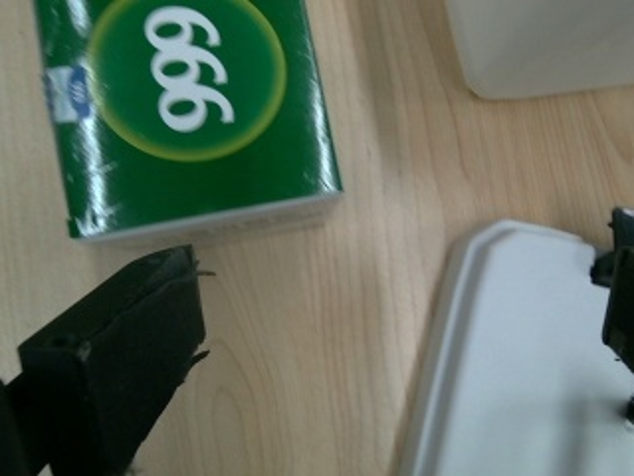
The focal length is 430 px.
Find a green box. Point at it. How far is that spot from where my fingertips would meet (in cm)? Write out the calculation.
Where the fingertips would meet: pixel (401, 270), depth ≈ 11.2 cm
Green box: pixel (183, 88), depth ≈ 12.0 cm
Ahead = object depth - fingertip depth = 12.0 - 11.2 = 0.8 cm
Right of the fingertips ≈ -6.1 cm
Down from the fingertips ≈ -5.1 cm
Total distance = √(ahead² + right² + down²) = √(0.8² + (-6.1)² + (-5.1)²) = 8.0 cm
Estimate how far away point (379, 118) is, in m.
0.21
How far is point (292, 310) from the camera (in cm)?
19.5
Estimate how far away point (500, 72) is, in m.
0.18
